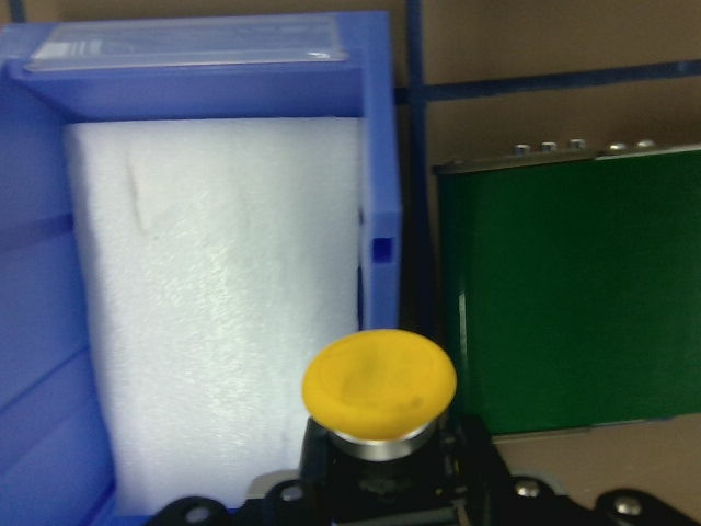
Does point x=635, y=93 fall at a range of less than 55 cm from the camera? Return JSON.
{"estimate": true}
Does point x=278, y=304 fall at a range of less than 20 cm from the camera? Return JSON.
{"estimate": false}
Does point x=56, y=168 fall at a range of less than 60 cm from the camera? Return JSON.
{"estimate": true}
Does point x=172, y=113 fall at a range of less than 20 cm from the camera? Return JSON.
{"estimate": false}
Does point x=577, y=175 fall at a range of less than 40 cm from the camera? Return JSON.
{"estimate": true}
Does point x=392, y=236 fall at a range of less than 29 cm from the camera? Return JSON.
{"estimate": true}
